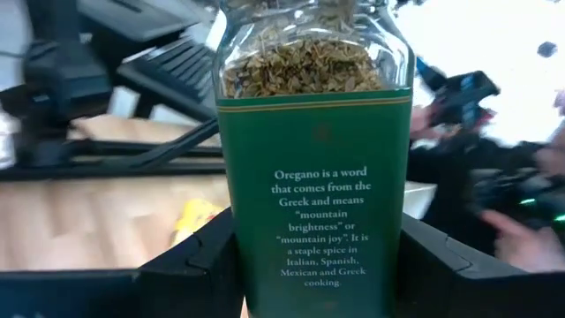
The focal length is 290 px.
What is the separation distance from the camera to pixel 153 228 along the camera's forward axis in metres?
0.409

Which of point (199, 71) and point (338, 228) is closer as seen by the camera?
point (338, 228)

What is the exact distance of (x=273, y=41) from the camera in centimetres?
6.2

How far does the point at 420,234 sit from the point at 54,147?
449mm

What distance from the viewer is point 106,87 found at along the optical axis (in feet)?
1.179

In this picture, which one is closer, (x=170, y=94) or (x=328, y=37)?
(x=328, y=37)

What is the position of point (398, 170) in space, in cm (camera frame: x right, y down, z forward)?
(2.6, 0.2, 6.5)

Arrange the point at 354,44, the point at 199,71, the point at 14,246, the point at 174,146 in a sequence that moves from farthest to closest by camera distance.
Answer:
the point at 199,71
the point at 174,146
the point at 14,246
the point at 354,44

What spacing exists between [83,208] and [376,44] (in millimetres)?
436

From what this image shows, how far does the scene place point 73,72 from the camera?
1.047 ft

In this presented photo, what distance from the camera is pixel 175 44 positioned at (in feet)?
2.651

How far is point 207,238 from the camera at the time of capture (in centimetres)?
7.3

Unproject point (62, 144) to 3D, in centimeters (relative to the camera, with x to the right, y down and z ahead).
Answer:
(-29.8, -2.3, 37.8)

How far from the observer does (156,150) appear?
0.475 meters

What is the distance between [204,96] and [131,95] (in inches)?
6.73

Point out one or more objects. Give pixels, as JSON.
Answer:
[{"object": "glass oregano jar", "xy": [314, 177]}]

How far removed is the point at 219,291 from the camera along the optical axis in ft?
0.215

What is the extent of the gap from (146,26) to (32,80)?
1.483 feet
